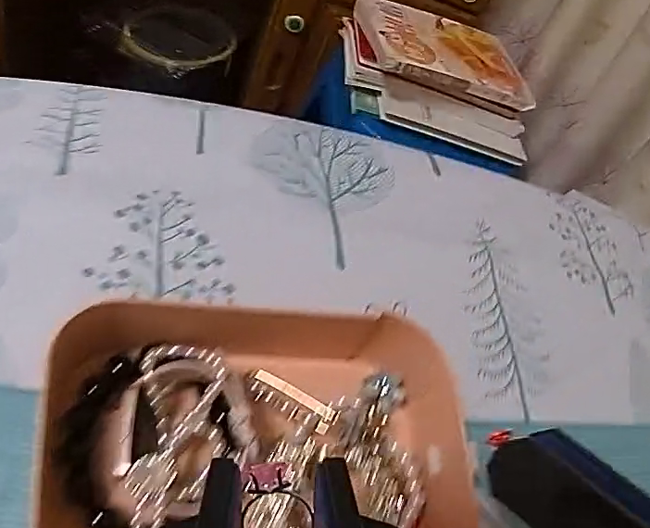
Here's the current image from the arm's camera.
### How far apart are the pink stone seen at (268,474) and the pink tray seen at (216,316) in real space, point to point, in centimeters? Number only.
7.1

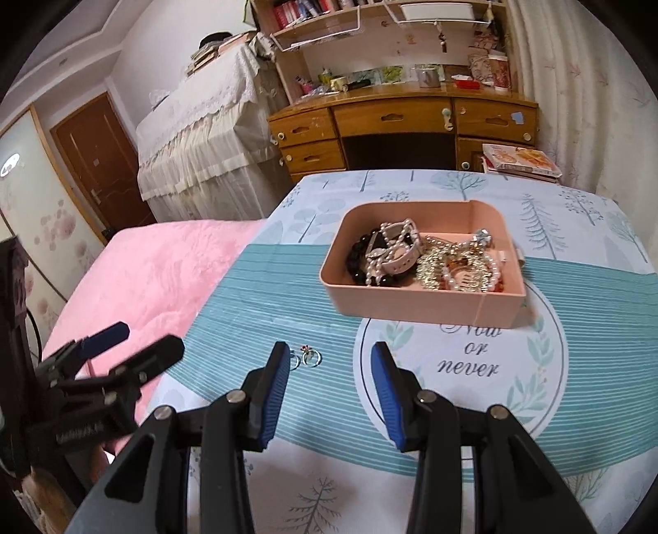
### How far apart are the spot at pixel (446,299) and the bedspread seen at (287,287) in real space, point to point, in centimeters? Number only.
18.1

